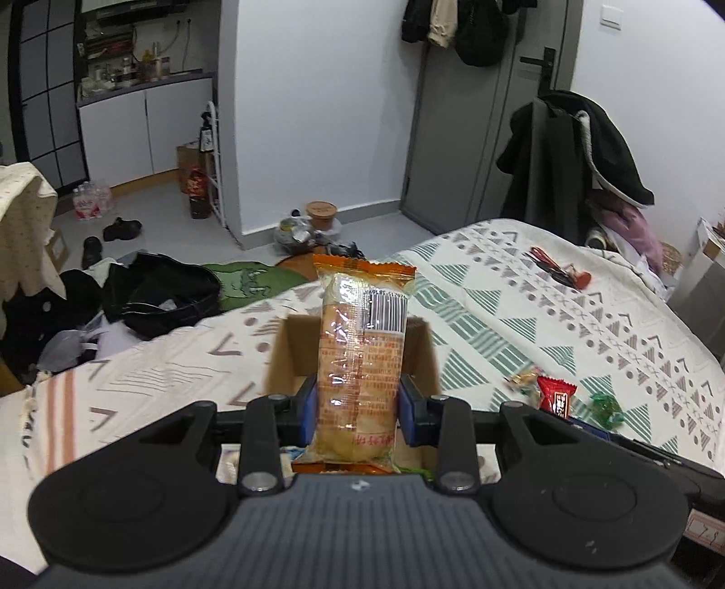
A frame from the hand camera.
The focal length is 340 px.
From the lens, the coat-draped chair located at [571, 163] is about 0.623 m away.
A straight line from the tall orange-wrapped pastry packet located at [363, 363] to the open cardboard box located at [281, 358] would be 0.205 m long.
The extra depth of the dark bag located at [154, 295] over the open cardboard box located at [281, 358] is 0.487 m.
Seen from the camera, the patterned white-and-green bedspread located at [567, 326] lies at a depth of 0.477 m.
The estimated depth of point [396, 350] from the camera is 0.135 m.
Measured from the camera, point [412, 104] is 1.432 m away.
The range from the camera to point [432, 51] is 1.234 m.
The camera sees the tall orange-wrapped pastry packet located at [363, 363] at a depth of 0.132 m.
